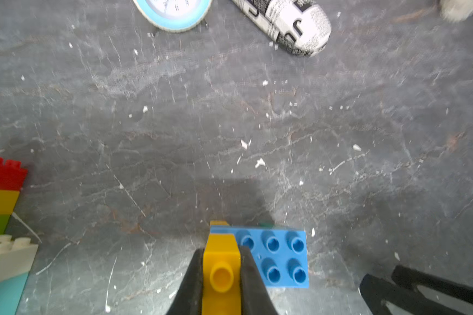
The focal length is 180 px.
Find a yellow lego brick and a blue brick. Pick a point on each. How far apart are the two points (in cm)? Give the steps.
Yellow lego brick: pixel (221, 260), depth ≈ 7.3 cm
Blue brick: pixel (278, 246), depth ≈ 11.5 cm
Offset in the image plane ≈ 3.8 cm
Depth offset = 11.5 - 7.3 = 4.2 cm
Straight-line distance = √(offset in the image plane² + depth offset²) = √(3.8² + 4.2²) = 5.7 cm
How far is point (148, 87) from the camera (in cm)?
19.9
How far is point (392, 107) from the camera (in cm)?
21.8
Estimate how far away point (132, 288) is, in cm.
15.5
